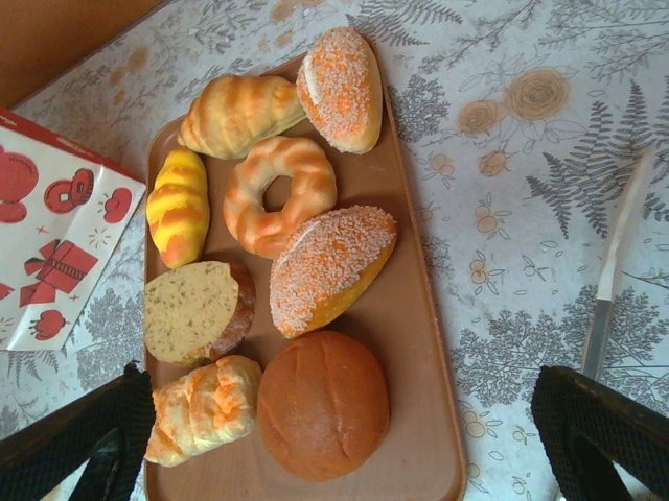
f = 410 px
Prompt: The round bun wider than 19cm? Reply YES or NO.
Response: NO

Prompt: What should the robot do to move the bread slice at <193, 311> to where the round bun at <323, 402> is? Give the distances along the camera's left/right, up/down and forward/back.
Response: 11.1cm right / 4.1cm down / 9.6cm back

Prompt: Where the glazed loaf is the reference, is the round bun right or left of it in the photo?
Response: Right

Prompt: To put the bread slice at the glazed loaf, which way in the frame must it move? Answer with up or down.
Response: Down

